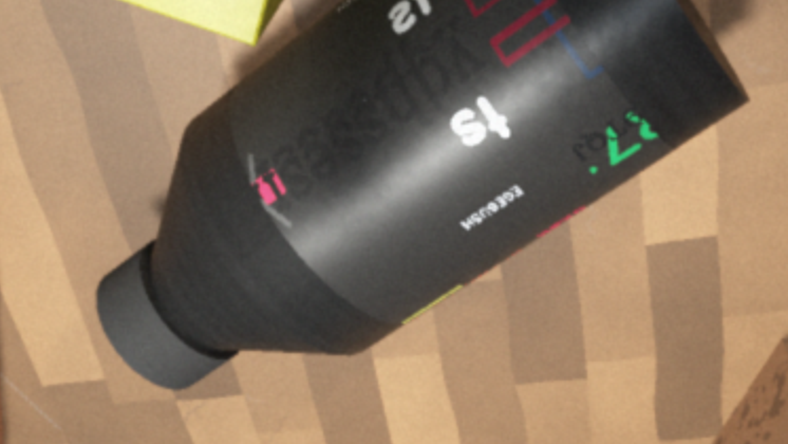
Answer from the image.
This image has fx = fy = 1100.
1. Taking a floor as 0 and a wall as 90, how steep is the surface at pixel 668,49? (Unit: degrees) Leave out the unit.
8
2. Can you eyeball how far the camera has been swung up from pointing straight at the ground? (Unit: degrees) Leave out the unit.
28
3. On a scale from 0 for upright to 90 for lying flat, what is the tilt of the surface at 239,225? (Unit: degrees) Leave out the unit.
62
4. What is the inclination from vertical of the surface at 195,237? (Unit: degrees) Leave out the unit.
44
